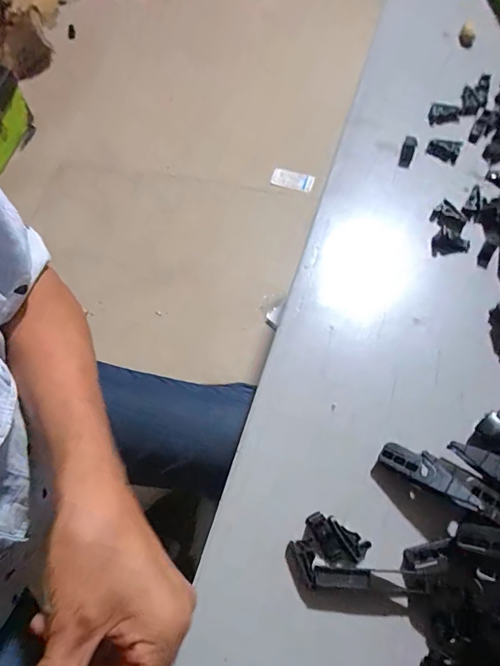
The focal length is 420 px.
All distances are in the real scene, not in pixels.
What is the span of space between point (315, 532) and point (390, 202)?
0.302 meters

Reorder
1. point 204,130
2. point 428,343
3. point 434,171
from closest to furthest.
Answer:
point 428,343 → point 434,171 → point 204,130

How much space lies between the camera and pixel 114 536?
0.660 ft

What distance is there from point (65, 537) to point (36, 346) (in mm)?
131

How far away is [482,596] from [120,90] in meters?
1.820

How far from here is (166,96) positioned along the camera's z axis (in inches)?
62.09

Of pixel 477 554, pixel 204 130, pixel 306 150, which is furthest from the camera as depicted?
pixel 204 130

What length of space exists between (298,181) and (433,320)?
0.885 metres

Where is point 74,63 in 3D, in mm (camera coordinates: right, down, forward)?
(-628, -951, 1583)

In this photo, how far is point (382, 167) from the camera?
42.4cm

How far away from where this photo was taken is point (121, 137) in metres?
1.613

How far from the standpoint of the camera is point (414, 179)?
405mm

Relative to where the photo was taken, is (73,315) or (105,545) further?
(73,315)

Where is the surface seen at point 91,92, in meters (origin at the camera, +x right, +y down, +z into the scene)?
(-0.575, -0.859, 1.593)

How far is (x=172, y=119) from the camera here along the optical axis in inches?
62.36

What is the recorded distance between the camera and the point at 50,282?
32.6cm

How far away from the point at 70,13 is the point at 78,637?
1940 mm

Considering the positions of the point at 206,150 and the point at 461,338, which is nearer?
the point at 461,338

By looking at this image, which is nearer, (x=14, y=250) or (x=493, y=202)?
(x=14, y=250)

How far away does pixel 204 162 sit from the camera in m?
1.516

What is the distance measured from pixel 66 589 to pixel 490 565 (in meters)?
0.228

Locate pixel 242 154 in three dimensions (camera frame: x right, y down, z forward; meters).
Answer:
(-0.027, -0.619, 1.539)

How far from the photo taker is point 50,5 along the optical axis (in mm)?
1283
